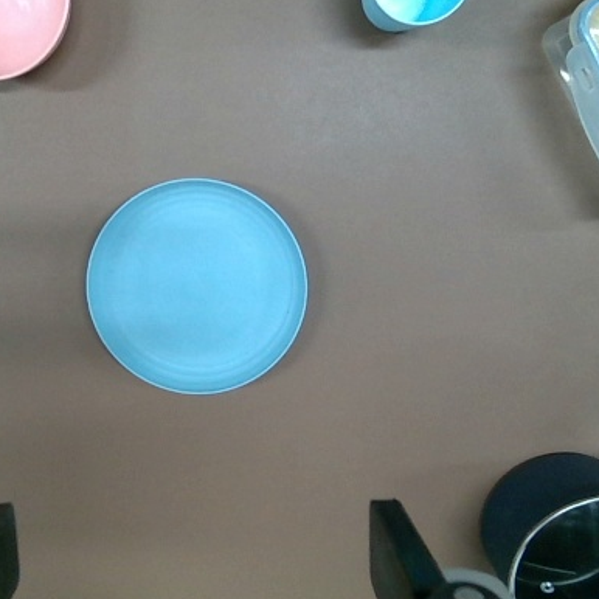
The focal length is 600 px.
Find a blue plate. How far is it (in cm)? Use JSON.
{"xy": [194, 273], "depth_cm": 56.6}
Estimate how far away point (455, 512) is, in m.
0.613
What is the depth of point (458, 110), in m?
0.532
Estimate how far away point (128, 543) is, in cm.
62.5
